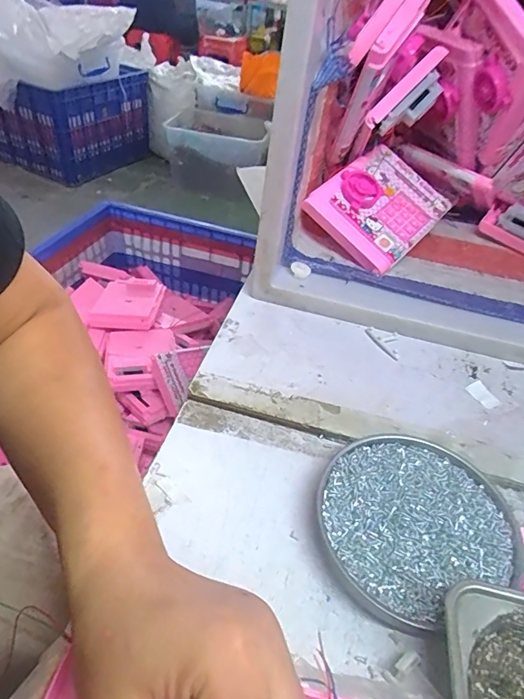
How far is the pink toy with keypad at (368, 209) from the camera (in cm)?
57.1
